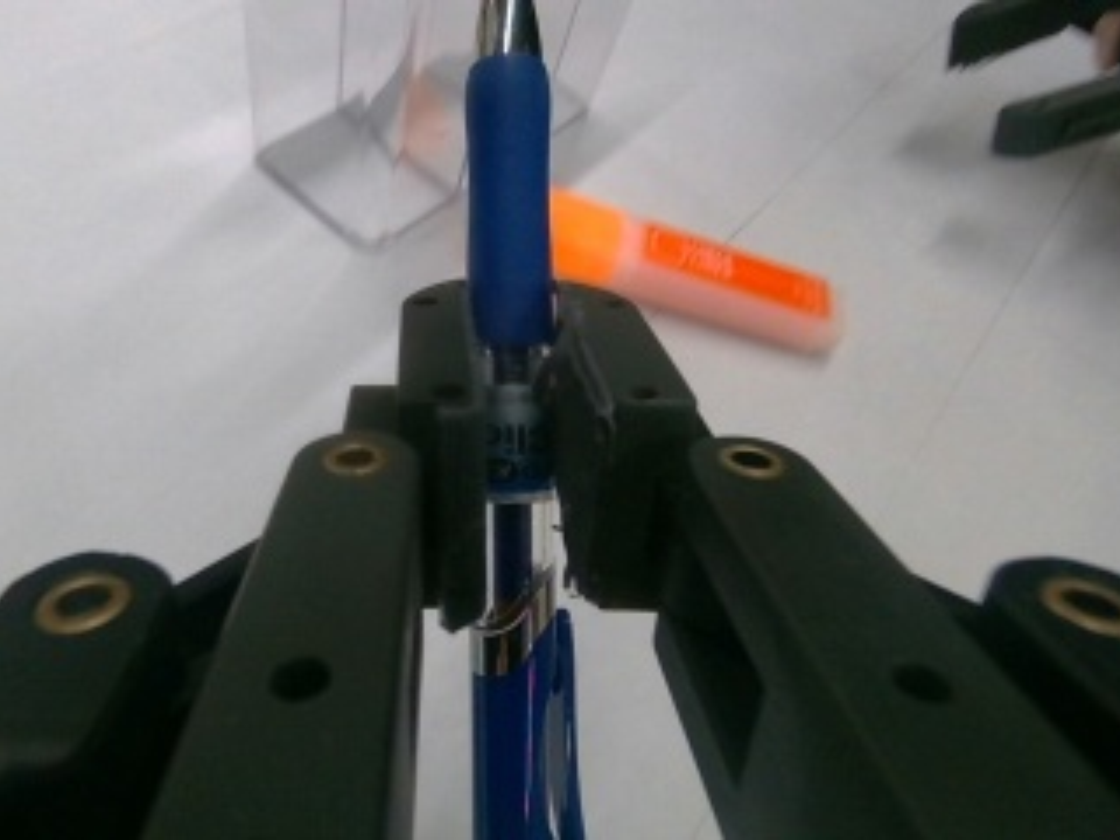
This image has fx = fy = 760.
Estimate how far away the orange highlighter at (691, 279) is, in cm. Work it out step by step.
Actual size ≈ 2.7 cm
Edge pixels: (678, 318), (705, 238)
Size in the image = √((705 − 678)² + (318 − 238)²) = 84 px
Distance = focal length × actual size ÷ size in the image = 760 × 2.7 ÷ 84 = 24.4 cm
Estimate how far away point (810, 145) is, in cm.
31.9
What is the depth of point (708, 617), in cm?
7.7
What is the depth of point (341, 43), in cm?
19.2
